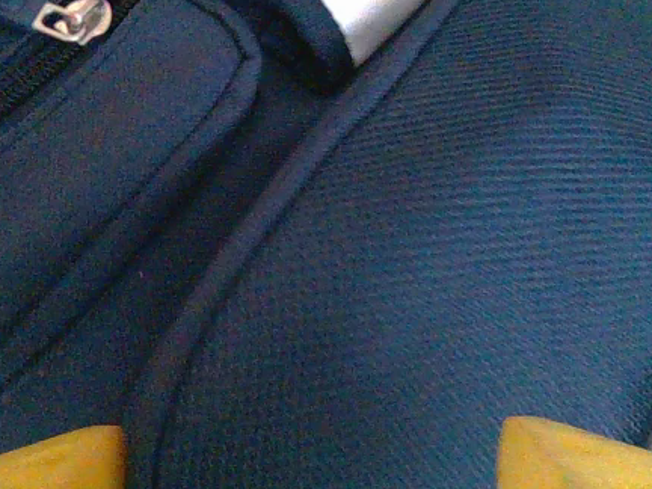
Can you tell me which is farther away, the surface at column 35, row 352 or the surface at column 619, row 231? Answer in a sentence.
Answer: I think the surface at column 619, row 231.
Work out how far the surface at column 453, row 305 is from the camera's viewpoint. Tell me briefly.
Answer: Maybe 12.7 cm.
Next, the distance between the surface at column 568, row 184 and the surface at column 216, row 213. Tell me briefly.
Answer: Around 8.7 cm.
